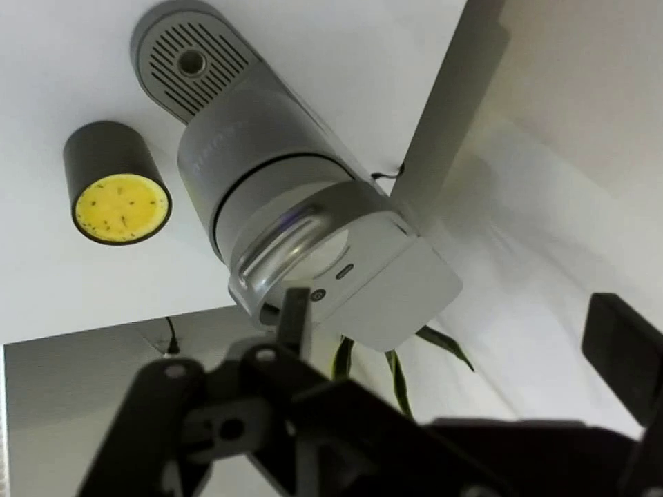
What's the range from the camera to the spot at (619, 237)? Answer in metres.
0.714
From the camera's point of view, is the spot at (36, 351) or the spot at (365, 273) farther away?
spot at (36, 351)
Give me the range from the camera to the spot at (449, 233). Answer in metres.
1.032
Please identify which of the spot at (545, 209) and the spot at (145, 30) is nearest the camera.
spot at (145, 30)
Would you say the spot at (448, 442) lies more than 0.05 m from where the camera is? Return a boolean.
True
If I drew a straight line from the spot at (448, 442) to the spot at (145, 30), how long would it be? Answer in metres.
0.505
